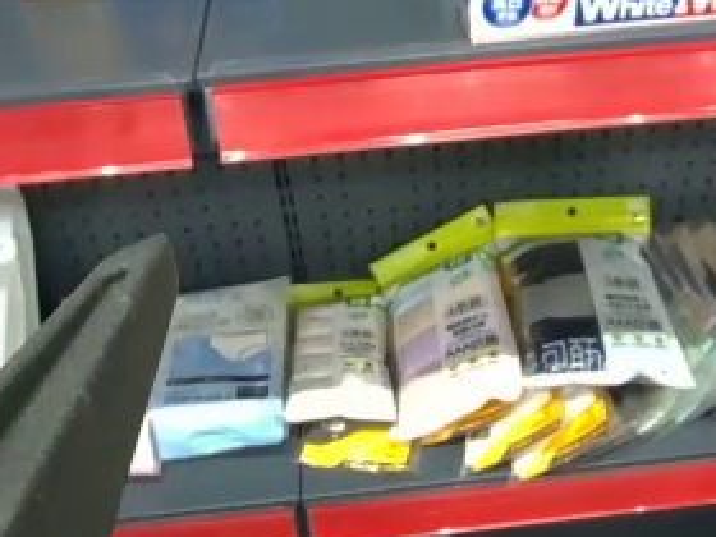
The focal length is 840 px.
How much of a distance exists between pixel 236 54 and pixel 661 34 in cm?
22.4

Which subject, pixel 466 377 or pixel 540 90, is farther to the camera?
pixel 466 377

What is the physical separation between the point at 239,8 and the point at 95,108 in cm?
11.2

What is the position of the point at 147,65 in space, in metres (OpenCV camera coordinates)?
(-0.110, -0.106, 0.457)

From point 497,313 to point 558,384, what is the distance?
0.321 ft

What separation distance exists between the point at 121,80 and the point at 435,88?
16.1cm

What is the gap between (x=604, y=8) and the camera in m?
0.436

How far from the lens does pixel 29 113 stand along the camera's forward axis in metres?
0.446

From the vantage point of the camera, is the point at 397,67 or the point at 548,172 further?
the point at 548,172

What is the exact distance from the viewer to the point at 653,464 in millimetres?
688

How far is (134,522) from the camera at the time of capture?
72.0 cm

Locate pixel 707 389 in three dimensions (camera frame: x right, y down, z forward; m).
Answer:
(0.295, 0.103, 0.696)

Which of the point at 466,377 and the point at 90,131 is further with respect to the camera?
the point at 466,377

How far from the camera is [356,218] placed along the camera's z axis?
0.861 meters

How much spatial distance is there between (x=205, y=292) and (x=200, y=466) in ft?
0.605

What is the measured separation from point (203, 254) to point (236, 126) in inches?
17.60

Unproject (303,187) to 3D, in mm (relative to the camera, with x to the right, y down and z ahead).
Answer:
(-54, -79, 839)

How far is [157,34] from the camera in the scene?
485 millimetres

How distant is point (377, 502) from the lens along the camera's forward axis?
0.716 meters

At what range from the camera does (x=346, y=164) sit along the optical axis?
2.708 feet

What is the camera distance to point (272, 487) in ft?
2.410
